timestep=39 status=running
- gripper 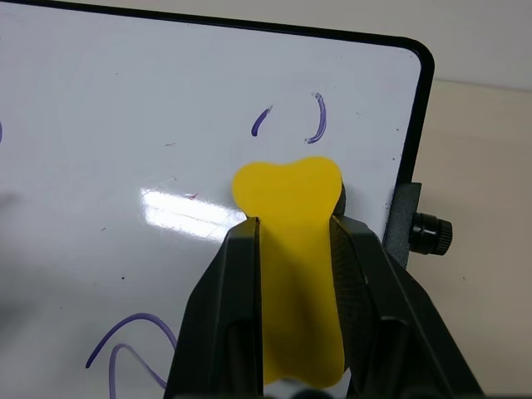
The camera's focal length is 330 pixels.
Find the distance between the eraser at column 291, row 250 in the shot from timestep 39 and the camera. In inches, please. Its depth is about 3.9 inches.
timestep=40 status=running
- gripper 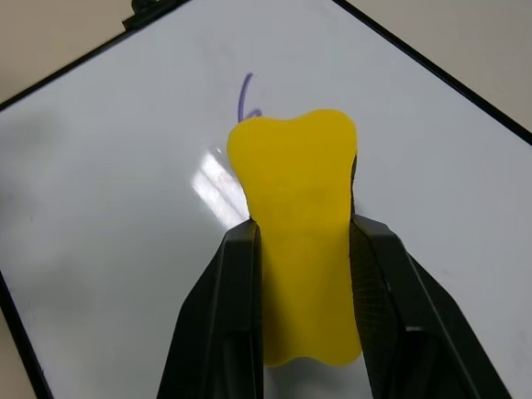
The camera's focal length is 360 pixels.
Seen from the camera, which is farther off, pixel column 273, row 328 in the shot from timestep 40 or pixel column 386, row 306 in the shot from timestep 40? My answer is pixel column 273, row 328 in the shot from timestep 40.
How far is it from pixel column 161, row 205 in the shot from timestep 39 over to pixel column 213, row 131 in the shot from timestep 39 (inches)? I'd say 1.4 inches.
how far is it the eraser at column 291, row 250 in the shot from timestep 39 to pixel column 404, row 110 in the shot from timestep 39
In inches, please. ~2.8 inches
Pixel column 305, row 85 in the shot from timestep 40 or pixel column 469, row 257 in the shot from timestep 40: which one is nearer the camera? Pixel column 469, row 257 in the shot from timestep 40 sits closer.
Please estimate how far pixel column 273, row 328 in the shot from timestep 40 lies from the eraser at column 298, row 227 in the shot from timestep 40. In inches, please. I get 1.1 inches.
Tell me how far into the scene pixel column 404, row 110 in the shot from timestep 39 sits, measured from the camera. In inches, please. Depth: 4.9 inches.
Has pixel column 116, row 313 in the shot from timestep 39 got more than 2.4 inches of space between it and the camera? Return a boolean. True
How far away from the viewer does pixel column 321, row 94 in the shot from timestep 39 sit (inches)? About 5.2 inches.
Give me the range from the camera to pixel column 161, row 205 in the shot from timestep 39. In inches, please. 5.1 inches or so.
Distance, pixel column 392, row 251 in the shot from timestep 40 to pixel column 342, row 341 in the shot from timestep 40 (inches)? 1.2 inches or so.
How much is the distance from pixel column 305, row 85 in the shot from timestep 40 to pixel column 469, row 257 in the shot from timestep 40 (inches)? Around 4.0 inches.
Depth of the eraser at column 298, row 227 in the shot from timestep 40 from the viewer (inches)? Depth: 3.7 inches.
